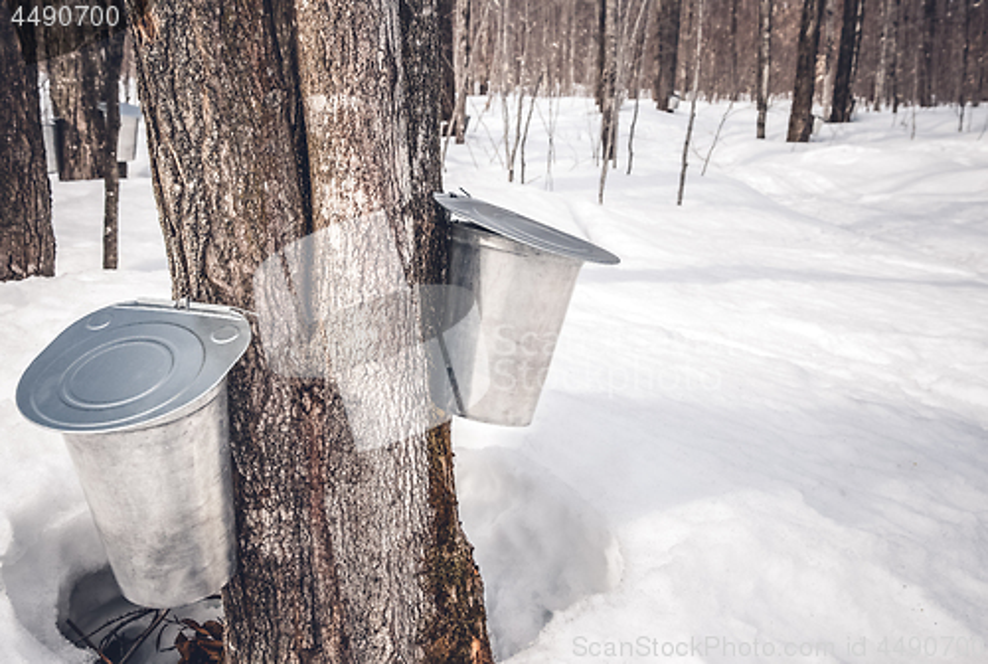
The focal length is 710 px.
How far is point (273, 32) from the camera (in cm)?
88.9
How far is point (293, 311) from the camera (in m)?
0.946
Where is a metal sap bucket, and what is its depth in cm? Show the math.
Position in the image: (149, 437)
Edge pixels: (125, 303), (180, 603)
Size in pixels = sqrt((180 - 125)^2 + (603 - 303)^2) = 305 px
True size ≈ 37.7 cm
Depth = focal length * true size / size in pixels = 710 * 37.7 / 305 = 87.8 cm
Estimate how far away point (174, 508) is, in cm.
89.2
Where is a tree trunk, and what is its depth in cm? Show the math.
Position in the image: (111, 151)
Edge pixels: (109, 267), (113, 36)
Size in pixels = sqrt((113 - 109)^2 + (267 - 36)^2) = 231 px
True size ≈ 83.1 cm
Depth = focal length * true size / size in pixels = 710 * 83.1 / 231 = 255.4 cm
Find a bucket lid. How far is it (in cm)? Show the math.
Position in the image: (131, 366)
Edge pixels: (18, 402), (249, 327)
Size in pixels = sqrt((249 - 18)^2 + (402 - 327)^2) = 243 px
True size ≈ 29.6 cm
Depth = focal length * true size / size in pixels = 710 * 29.6 / 243 = 86.5 cm
